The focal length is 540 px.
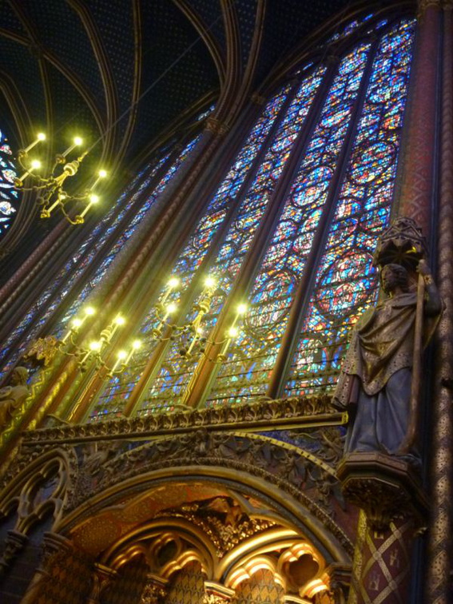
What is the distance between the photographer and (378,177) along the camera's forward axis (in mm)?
8766

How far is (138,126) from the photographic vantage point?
17.1 meters

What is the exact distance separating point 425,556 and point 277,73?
14.1m

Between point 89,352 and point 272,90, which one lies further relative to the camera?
point 272,90

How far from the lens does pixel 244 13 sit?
15.1 meters

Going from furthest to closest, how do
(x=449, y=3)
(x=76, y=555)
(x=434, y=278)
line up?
(x=449, y=3)
(x=76, y=555)
(x=434, y=278)

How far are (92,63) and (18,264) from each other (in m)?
6.65

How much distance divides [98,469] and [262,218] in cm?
515

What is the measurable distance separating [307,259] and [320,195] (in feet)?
6.05

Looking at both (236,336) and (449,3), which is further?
(449,3)

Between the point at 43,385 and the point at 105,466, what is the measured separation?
8.20ft

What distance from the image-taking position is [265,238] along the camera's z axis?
363 inches

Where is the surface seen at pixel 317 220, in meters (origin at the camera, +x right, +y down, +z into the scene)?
(1.47, -1.32, 8.79)

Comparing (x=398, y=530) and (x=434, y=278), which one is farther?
(x=434, y=278)

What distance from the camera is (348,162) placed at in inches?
378

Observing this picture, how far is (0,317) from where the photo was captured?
12.8m

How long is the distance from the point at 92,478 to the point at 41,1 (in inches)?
617

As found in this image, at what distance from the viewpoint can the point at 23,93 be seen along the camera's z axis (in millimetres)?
18953

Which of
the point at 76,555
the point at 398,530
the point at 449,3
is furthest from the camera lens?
the point at 449,3

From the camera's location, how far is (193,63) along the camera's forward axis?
16.6 metres

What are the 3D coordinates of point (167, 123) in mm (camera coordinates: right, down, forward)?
(-1887, -5699, 17375)

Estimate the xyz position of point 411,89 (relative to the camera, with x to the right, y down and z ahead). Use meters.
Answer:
(2.83, -3.25, 8.31)

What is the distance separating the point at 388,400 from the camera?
3982 millimetres
